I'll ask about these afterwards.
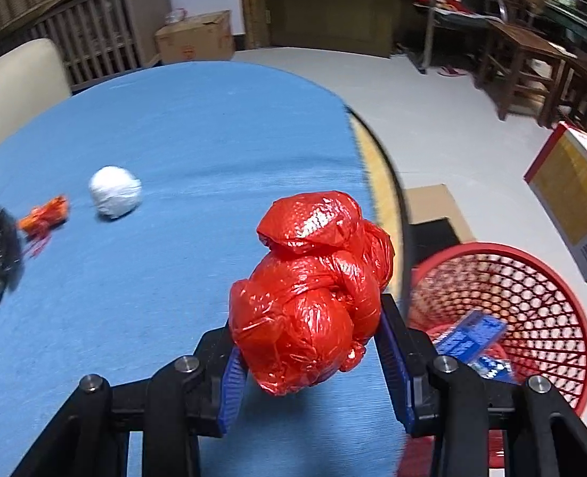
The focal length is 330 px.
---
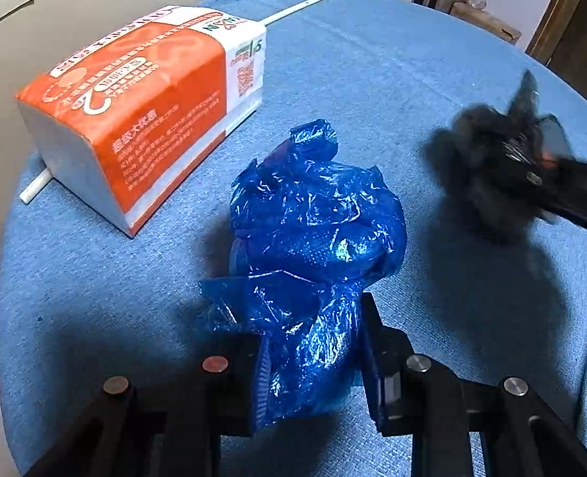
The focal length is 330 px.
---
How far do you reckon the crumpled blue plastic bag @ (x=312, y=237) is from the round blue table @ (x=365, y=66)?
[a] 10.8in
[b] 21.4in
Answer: [a]
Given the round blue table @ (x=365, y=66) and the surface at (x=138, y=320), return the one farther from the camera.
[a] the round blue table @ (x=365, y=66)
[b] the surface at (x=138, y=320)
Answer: [a]
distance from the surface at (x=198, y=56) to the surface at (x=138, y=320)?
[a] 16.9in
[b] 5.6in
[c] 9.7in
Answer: [b]
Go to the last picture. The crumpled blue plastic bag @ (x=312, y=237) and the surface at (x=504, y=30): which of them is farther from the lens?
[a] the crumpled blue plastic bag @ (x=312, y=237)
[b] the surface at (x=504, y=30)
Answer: [b]
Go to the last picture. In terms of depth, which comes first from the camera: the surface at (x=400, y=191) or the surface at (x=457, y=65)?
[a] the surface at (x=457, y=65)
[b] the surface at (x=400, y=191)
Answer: [b]
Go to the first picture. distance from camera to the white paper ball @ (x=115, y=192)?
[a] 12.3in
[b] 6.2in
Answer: [a]
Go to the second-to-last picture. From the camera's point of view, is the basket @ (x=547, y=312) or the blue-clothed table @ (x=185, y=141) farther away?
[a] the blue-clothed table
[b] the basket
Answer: [a]
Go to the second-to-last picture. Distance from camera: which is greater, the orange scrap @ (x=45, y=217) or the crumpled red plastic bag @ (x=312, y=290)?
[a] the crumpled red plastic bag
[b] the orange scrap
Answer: [b]
